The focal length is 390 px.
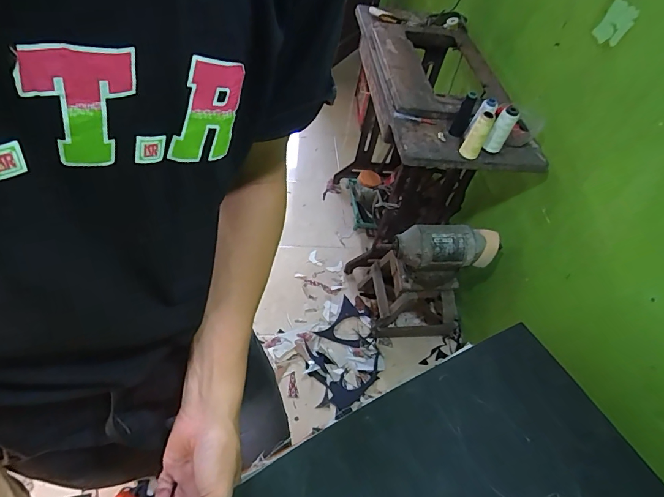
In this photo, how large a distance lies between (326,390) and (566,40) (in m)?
1.218

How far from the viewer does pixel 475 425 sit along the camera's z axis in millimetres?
546

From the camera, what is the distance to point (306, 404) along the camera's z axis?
1.225 meters

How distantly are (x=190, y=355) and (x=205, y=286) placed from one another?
0.074 m

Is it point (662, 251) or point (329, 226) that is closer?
point (662, 251)

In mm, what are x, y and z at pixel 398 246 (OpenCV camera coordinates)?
(185, -4, 1095)

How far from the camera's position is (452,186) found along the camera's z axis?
129.8cm

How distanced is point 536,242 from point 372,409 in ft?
2.694

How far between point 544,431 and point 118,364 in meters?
0.550

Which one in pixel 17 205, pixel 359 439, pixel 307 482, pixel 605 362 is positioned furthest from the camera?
pixel 605 362

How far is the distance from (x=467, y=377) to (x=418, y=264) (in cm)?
52.2

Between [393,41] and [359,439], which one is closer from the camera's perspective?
[359,439]

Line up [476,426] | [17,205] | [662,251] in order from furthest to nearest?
1. [662,251]
2. [476,426]
3. [17,205]

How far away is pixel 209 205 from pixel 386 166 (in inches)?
61.89

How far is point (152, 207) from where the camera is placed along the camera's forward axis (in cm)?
25.5

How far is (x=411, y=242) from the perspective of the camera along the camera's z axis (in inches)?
42.05

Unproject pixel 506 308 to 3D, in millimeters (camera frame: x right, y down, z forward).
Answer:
(554, 191, 1245)

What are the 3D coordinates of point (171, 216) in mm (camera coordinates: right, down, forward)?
(-112, -22, 274)

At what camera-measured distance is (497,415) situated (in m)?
0.559

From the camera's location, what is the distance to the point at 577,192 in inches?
36.98

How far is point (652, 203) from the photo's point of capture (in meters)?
0.776

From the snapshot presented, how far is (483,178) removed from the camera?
54.19 inches

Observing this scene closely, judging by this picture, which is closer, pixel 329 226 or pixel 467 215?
pixel 467 215
